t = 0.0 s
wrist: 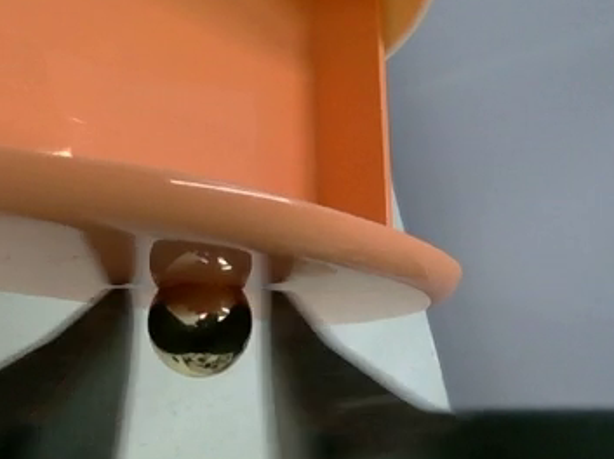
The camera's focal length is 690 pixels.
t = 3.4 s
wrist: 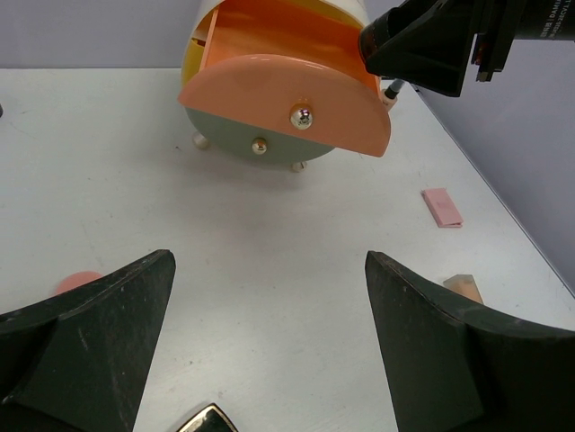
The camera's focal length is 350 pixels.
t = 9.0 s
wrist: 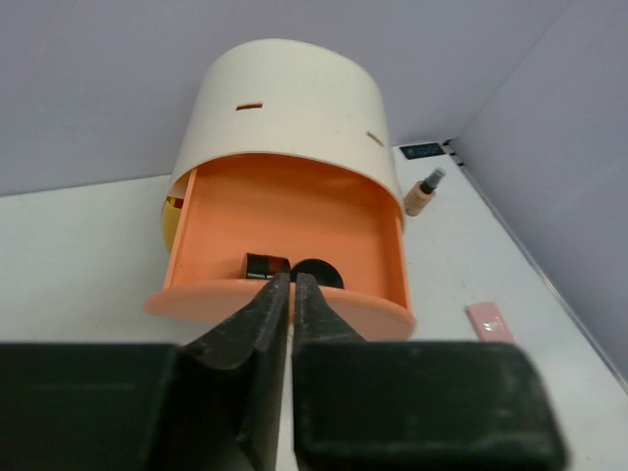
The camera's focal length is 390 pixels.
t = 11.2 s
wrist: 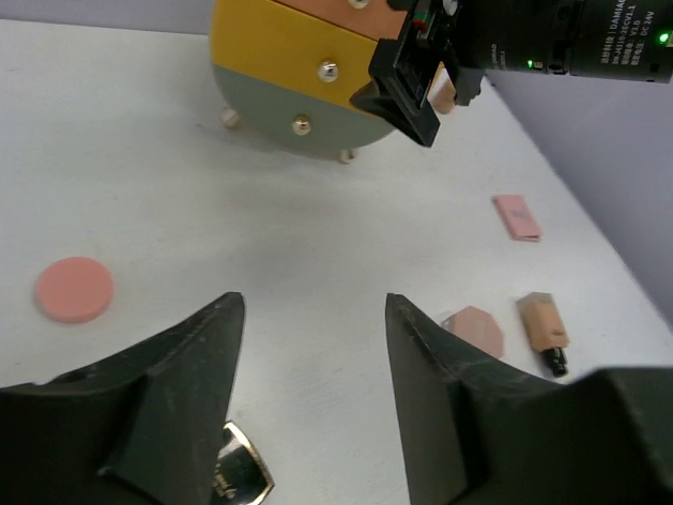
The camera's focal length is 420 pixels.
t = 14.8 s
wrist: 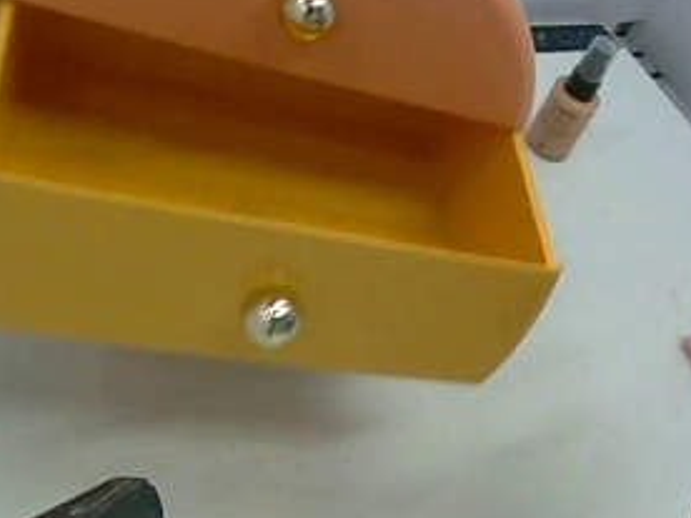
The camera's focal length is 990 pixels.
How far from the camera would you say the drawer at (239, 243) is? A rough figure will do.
37 cm
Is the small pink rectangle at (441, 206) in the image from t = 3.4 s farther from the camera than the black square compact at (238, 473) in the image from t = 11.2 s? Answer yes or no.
Yes
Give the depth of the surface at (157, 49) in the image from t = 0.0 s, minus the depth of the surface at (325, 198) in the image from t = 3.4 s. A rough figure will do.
-36 cm
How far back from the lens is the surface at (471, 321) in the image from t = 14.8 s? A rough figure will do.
41 cm
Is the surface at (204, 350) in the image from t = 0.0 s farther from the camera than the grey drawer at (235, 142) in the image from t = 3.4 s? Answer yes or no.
No
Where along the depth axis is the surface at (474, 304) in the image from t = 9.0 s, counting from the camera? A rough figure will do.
60 cm
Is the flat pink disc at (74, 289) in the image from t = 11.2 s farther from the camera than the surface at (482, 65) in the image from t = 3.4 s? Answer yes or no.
Yes
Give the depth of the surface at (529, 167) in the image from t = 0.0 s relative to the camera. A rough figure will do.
70 cm
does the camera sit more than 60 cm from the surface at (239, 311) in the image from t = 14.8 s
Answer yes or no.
No
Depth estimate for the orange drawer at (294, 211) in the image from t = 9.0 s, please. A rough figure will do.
36 cm
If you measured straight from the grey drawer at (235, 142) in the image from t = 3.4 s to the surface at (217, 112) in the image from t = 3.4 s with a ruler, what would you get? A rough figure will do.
17 cm
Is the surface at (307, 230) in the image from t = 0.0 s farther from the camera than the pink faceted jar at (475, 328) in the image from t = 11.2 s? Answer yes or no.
No
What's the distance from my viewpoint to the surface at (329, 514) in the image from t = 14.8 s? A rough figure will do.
48 cm
